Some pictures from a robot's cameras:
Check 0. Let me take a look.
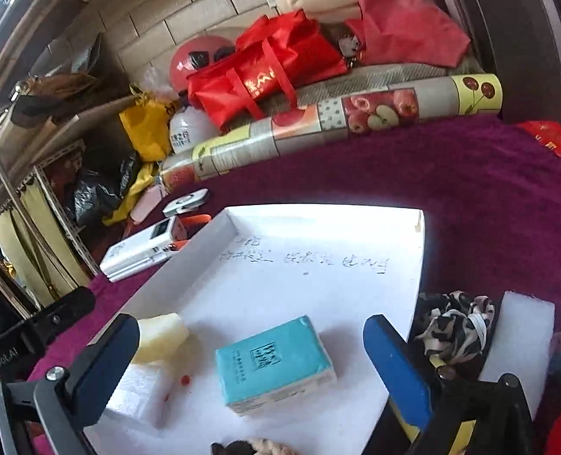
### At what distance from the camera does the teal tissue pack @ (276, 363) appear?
Approx. 15.7 centimetres

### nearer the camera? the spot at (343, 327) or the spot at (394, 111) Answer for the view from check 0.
The spot at (343, 327)

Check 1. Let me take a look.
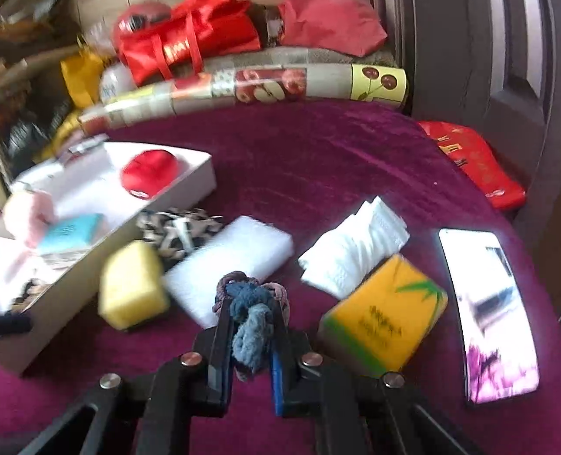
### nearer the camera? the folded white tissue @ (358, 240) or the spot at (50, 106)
The folded white tissue @ (358, 240)

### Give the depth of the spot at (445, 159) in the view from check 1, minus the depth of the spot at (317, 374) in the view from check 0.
18.5 centimetres

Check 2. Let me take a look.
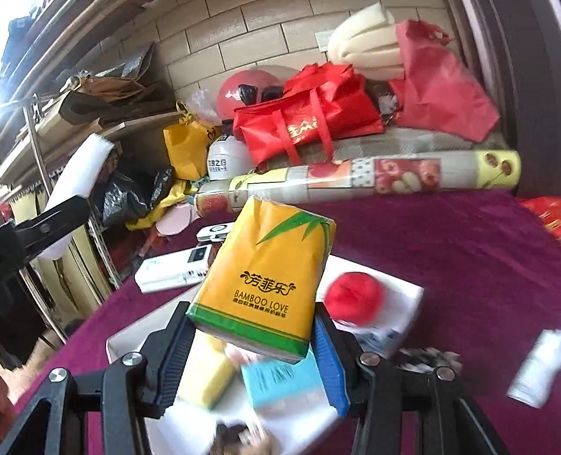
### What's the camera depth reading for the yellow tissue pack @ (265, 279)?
Approx. 11.1 centimetres

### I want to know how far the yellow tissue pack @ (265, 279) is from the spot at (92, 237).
Approx. 113.4 centimetres

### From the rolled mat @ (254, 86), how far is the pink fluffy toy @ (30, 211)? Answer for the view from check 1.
Approx. 51.2 centimetres

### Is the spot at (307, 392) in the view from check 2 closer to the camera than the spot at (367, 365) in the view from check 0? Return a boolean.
False

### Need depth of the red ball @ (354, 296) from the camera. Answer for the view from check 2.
Approx. 27.5 centimetres

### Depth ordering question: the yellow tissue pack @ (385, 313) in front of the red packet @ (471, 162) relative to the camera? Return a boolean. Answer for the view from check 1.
True

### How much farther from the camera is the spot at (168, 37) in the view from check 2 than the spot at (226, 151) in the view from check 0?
33.1 centimetres

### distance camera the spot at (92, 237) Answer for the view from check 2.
Approx. 93.3 centimetres

